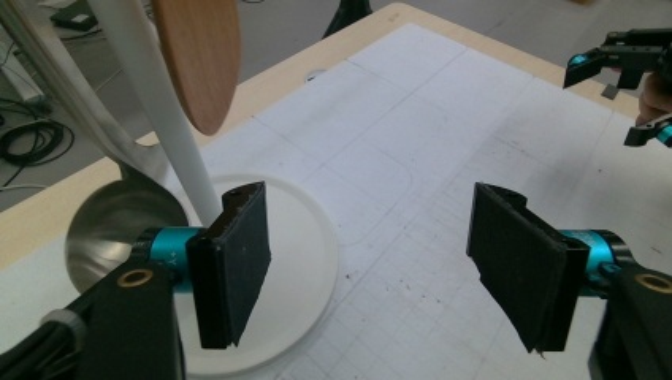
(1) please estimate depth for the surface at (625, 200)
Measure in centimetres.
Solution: 41.5 cm
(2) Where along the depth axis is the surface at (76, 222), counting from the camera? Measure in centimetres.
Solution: 17.8 cm
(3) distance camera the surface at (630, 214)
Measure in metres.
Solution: 0.402 m
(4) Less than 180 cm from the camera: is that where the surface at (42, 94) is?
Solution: Yes
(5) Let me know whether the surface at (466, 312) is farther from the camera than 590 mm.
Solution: No
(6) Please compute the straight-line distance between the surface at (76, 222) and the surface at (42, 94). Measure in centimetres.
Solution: 155.6 cm
